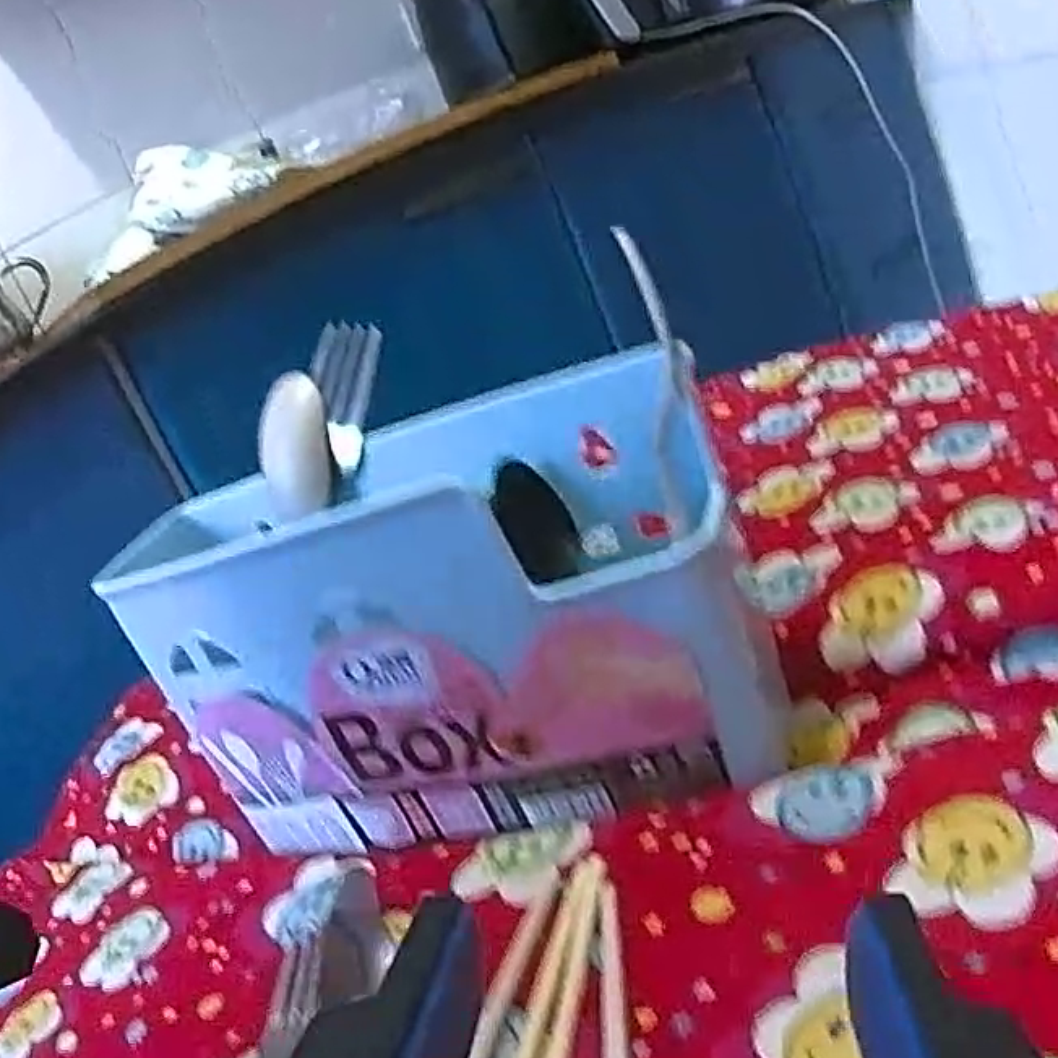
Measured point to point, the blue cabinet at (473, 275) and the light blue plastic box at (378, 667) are 73 centimetres apart.
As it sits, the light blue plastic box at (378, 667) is 11 centimetres tall.
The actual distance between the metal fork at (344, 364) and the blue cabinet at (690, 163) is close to 90 centimetres.
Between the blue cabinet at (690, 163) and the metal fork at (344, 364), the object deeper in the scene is the blue cabinet.
